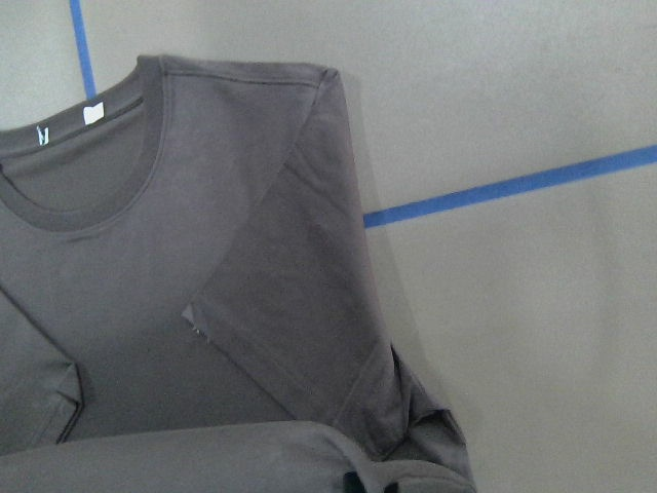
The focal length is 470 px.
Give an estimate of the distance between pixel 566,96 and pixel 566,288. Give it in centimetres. 11.5 centimetres
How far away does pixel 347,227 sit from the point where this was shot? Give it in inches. 12.4 inches
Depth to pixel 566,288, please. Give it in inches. 11.2 inches
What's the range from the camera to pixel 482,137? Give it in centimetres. 29.6 centimetres
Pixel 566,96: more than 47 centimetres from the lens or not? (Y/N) N
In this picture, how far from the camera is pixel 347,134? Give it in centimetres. 31.4 centimetres
